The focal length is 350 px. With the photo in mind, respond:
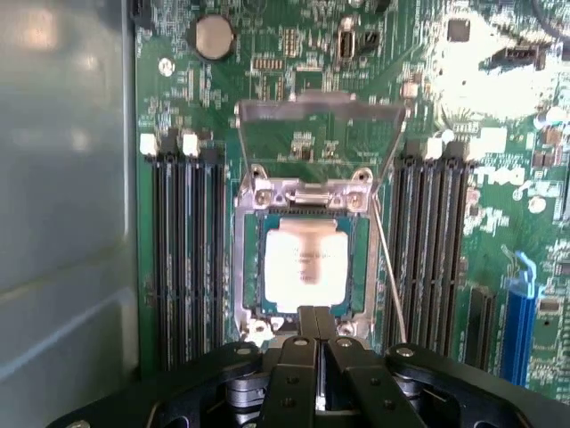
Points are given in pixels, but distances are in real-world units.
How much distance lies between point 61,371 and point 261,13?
7.15 inches

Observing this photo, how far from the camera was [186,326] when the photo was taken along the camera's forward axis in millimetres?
192

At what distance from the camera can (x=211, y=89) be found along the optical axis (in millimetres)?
178

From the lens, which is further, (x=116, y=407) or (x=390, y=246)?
(x=390, y=246)

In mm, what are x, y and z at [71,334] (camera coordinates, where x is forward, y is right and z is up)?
(139, -85, -47)

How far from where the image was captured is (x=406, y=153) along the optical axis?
0.163 meters

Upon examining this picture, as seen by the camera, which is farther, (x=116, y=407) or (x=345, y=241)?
(x=345, y=241)

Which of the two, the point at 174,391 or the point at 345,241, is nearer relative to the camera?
the point at 174,391

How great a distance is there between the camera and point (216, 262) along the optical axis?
187mm

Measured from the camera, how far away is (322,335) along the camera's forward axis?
120 mm

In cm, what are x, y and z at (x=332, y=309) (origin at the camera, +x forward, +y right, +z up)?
(18.3, 2.5, -4.8)

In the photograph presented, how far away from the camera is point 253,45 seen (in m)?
0.175

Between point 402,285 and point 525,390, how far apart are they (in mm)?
103

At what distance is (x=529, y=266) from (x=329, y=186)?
106mm

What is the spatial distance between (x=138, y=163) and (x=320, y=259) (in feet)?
0.348

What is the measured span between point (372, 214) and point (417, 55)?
0.082 meters

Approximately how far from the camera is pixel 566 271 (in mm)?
186

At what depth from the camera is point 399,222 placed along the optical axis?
181mm

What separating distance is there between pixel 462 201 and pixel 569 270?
0.072 metres

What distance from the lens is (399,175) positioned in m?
0.177

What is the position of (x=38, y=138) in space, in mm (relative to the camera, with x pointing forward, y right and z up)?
(114, -81, 26)
